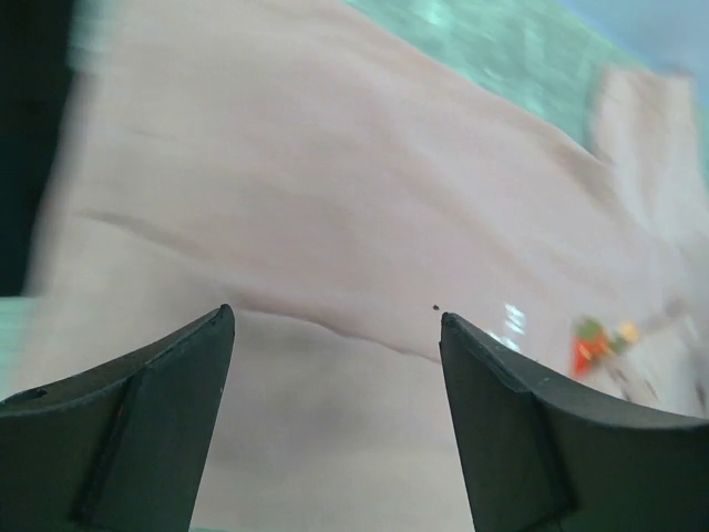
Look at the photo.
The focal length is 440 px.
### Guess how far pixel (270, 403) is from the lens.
25.8 centimeters.

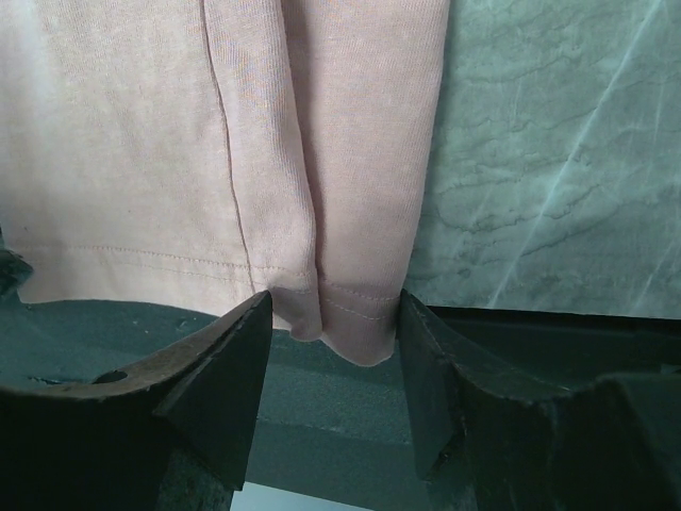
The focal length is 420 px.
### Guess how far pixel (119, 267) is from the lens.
18.2 centimeters.

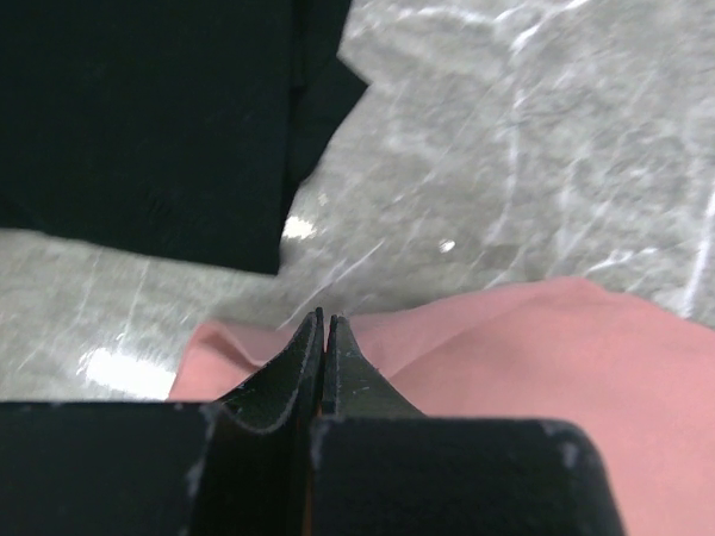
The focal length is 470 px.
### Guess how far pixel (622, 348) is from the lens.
26.2 centimeters.

